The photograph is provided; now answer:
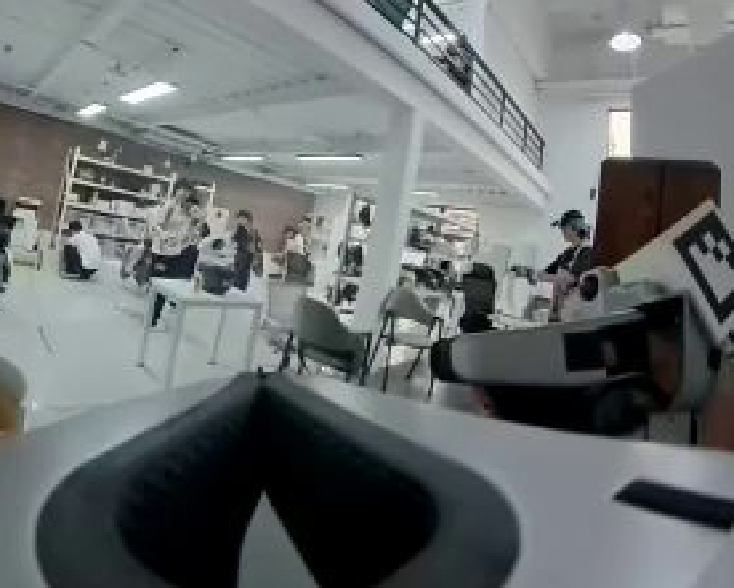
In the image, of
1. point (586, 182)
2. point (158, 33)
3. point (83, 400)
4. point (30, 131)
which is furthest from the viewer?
point (586, 182)

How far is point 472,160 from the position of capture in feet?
15.299

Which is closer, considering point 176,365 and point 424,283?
point 176,365

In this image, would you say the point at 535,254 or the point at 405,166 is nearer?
the point at 405,166

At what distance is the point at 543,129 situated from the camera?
716.3 cm

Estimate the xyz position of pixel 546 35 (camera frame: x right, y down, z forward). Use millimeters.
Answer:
(3546, -4379, 6360)

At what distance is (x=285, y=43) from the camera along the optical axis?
2216 millimetres

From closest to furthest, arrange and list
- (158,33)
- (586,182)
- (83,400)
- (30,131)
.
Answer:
(83,400) < (158,33) < (30,131) < (586,182)

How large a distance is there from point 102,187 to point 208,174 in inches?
61.85

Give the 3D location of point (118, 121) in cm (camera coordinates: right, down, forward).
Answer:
(-336.5, -228.7, 440.6)

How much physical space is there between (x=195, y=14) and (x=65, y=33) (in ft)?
5.234

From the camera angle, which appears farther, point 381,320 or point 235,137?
point 235,137

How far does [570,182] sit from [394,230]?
5279 mm

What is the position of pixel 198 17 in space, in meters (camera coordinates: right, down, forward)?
(-1.164, -2.011, 2.276)

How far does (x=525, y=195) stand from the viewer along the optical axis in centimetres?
631.3

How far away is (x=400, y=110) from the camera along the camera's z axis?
10.651ft

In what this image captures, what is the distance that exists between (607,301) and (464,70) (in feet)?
15.903

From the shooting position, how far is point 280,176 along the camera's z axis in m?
5.459

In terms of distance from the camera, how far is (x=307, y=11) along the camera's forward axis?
204.8 cm

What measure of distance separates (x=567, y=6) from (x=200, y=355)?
7500mm

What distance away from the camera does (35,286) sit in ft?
12.197

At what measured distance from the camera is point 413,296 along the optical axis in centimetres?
351.7

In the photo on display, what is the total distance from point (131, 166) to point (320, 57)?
3800 mm
